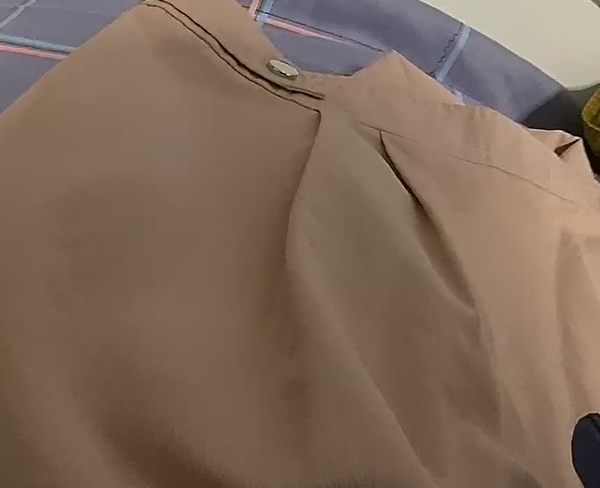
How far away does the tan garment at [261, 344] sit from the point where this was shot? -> 0.098 meters
